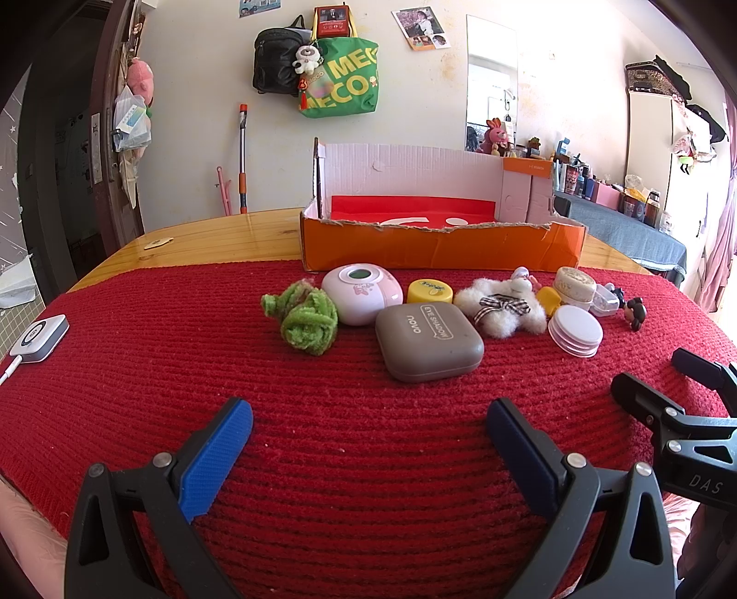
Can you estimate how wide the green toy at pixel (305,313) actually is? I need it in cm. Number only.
3.1
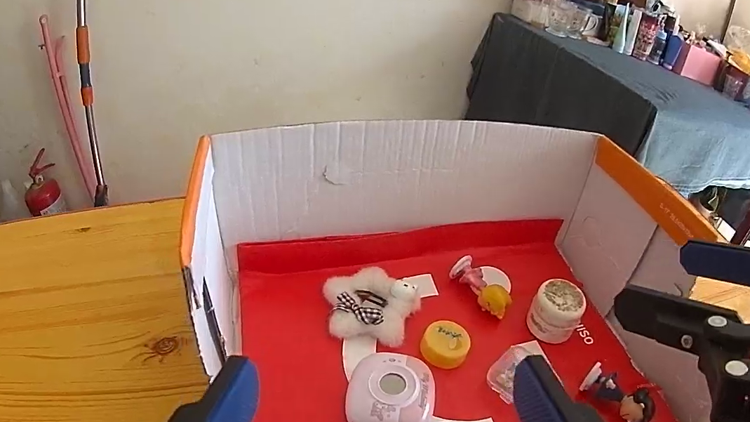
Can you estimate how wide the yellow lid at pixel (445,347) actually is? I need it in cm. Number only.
3.1
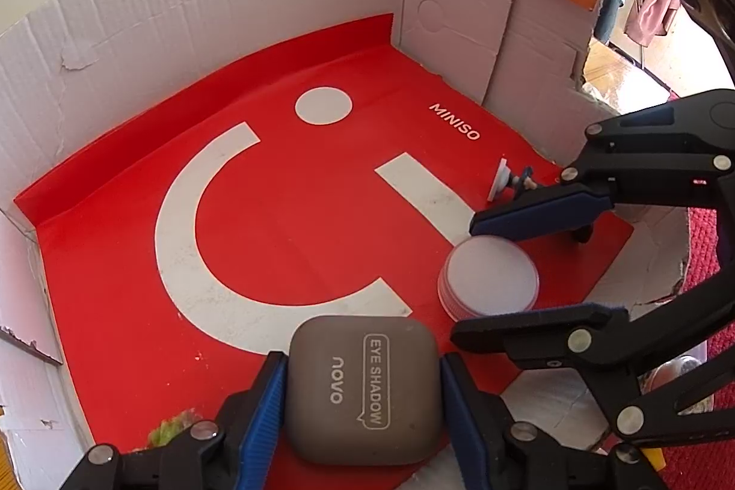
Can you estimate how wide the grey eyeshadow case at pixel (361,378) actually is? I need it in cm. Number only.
4.6
